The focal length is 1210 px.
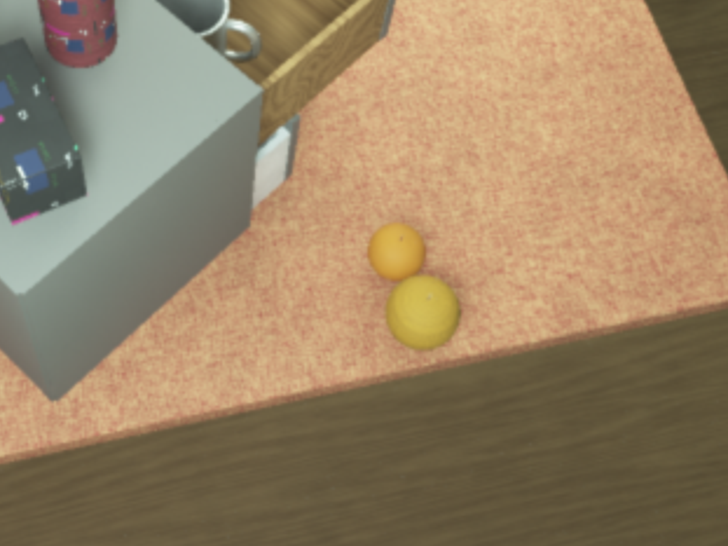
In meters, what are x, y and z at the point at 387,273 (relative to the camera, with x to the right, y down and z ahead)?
(0.024, 0.000, 1.289)

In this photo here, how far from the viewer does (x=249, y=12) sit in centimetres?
127.3

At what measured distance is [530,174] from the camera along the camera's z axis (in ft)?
4.603

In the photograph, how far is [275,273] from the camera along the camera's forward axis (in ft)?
4.304

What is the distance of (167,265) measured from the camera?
1.202m

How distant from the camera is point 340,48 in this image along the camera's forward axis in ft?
3.938

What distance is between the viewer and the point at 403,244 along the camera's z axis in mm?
1281

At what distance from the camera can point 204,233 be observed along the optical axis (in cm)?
122.4

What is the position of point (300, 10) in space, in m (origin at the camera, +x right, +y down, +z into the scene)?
(-0.067, -0.282, 1.282)

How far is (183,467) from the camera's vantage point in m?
2.143

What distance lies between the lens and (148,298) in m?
1.226

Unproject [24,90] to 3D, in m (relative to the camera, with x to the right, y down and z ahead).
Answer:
(-0.280, -0.150, 0.970)
